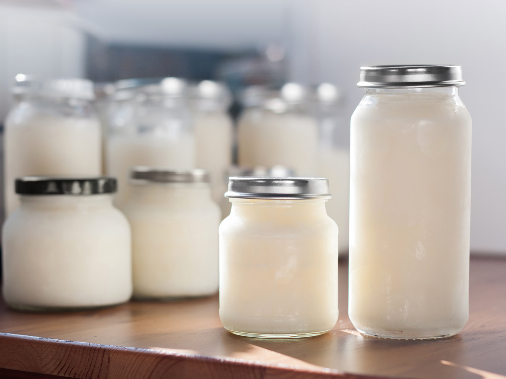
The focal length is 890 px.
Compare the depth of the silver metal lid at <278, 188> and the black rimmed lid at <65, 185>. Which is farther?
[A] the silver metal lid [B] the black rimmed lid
[B] the black rimmed lid
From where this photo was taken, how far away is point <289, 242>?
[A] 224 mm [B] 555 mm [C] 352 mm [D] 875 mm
[B] 555 mm
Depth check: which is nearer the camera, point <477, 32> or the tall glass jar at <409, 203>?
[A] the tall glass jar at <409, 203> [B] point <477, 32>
[A] the tall glass jar at <409, 203>
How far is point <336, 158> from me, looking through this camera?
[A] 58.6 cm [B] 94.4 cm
[B] 94.4 cm
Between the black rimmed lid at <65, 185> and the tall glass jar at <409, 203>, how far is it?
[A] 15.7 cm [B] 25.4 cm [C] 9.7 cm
[B] 25.4 cm
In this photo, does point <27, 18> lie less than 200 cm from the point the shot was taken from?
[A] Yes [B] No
[A] Yes
